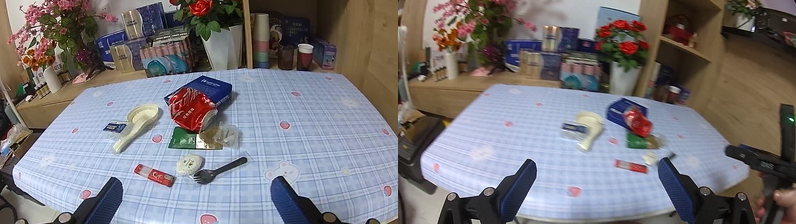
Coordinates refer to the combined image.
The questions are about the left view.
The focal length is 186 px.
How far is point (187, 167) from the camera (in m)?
0.331
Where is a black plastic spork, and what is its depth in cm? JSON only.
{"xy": [220, 169], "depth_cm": 33.0}
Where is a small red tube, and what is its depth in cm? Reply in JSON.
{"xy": [154, 175], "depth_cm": 33.1}
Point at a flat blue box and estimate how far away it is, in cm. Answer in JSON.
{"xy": [212, 87], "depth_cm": 49.6}
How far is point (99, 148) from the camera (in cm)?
42.9
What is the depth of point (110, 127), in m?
0.446
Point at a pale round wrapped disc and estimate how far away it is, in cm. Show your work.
Location: (190, 165)
Edges: (176, 163), (202, 166)
Size in the image = √((202 − 176)² + (166 − 163)²) = 26 px
Actual size ≈ 4.9 cm
Distance from the camera = focal length × actual size ÷ size in the image = 186 × 4.9 ÷ 26 = 35.1 cm
